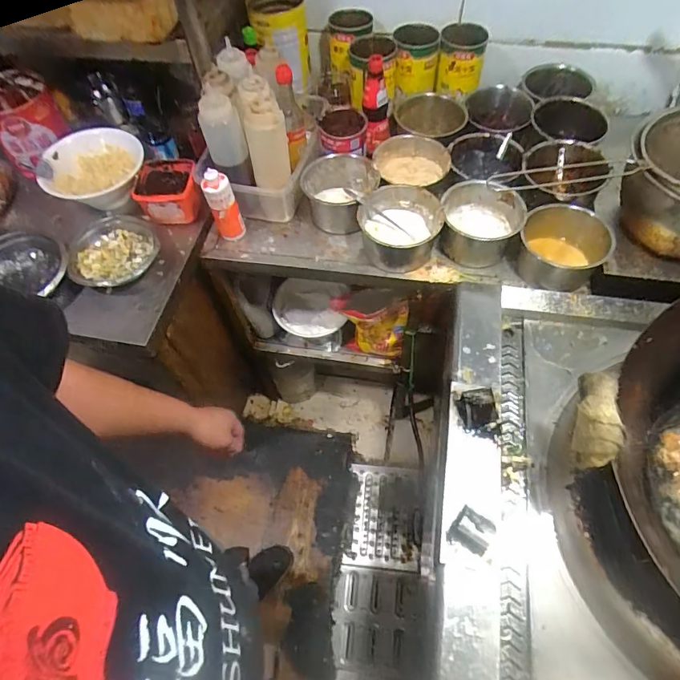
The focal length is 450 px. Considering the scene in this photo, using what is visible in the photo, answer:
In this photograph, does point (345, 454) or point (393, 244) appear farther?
point (345, 454)

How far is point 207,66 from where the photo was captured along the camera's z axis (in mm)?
855

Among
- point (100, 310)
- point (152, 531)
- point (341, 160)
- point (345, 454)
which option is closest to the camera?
point (152, 531)

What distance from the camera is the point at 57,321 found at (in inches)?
18.68

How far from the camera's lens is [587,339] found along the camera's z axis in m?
0.826

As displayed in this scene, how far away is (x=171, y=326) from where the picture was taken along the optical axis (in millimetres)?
926

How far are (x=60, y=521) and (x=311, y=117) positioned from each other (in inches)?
35.61

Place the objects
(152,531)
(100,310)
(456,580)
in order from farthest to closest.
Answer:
(100,310)
(456,580)
(152,531)

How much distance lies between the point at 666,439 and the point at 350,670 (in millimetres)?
1054

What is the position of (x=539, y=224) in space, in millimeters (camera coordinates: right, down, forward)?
(380, -221, 858)

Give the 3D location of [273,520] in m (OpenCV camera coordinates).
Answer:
(-0.207, 0.566, 1.406)

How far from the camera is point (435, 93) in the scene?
1.013 meters

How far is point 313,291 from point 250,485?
67.5 cm

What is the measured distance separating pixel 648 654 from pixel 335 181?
0.928 meters

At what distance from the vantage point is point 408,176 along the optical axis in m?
0.961

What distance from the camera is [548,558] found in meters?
0.666

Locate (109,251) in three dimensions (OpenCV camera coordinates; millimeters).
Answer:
(-474, -182, 924)

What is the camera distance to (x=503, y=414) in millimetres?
755

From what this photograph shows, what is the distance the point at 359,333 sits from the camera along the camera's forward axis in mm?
1189

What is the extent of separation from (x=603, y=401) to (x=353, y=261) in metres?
0.524

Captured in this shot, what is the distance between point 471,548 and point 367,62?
885 millimetres

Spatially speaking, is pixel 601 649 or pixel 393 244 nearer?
pixel 601 649

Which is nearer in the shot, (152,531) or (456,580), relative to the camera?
(152,531)
